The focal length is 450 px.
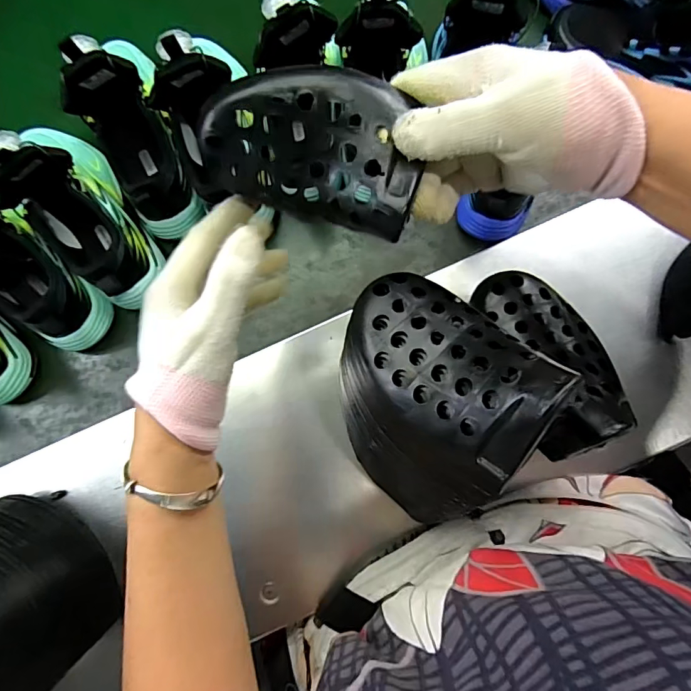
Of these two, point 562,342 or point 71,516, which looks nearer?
point 562,342

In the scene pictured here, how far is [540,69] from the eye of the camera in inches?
8.01

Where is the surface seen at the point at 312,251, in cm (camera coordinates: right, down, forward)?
(-3.5, -9.9, 46.7)

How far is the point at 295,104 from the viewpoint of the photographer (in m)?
0.228

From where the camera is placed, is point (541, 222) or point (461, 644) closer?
point (461, 644)

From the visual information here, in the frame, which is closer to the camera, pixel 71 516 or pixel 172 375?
pixel 172 375

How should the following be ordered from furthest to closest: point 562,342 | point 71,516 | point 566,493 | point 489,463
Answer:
point 71,516
point 566,493
point 562,342
point 489,463

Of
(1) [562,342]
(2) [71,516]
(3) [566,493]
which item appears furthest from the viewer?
(2) [71,516]

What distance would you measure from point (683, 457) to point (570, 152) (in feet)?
1.987

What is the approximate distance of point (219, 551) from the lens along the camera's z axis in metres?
0.278

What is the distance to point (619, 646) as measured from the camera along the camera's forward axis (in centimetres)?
17.8

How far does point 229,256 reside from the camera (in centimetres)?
24.1

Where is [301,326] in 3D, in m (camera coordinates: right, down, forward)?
(-0.045, -0.020, 0.457)

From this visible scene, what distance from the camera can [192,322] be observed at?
9.38 inches

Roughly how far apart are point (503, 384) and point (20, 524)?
403 mm

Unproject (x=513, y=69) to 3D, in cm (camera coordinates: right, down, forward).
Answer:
(7.9, -12.9, 20.8)

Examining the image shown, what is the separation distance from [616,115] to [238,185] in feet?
0.650

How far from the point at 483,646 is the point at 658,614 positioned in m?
0.080

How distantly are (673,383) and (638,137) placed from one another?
28.8 centimetres

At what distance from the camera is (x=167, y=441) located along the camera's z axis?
24.2cm

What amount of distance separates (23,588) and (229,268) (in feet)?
0.976

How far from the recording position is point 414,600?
0.279 meters

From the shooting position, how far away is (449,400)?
0.739 feet
